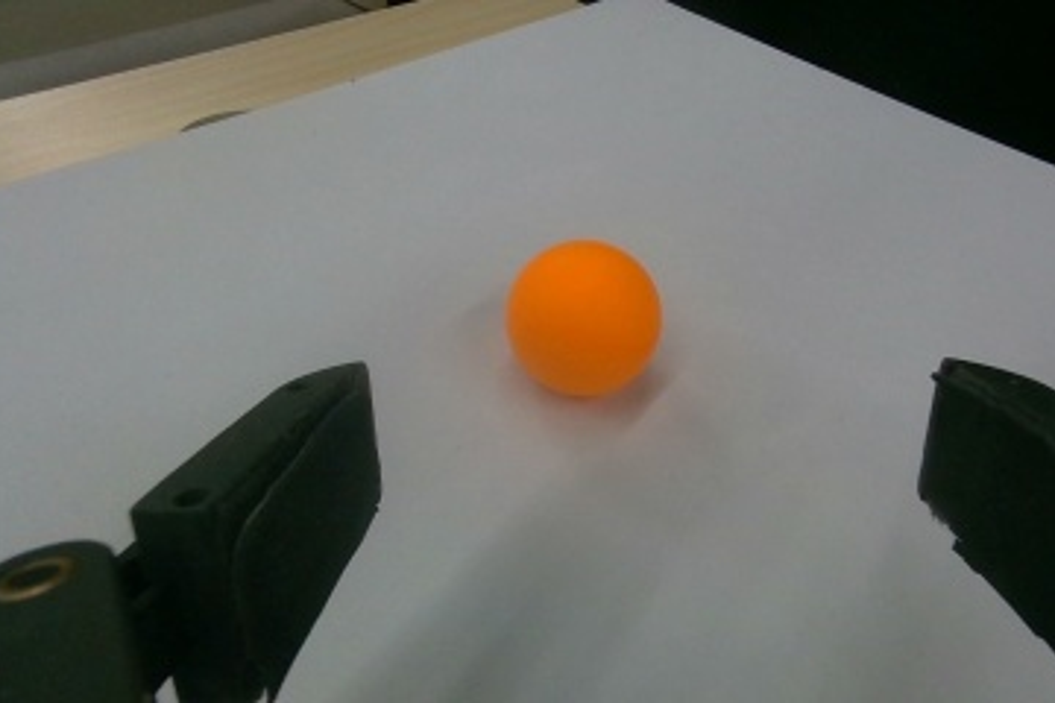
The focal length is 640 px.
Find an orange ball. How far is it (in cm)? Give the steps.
Position in the image: (584, 317)
Opposite edges: (505, 319), (660, 319)
Span in the image = 660 - 505 = 155 px
Physical span ≈ 3.8 cm
Distance from the camera = focal length * physical span / span in the image = 640 * 3.8 / 155 = 15.7 cm
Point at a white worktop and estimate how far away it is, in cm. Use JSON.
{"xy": [783, 162], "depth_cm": 26.9}
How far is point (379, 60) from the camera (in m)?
0.335
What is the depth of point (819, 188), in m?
0.258
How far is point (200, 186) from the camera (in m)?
0.215
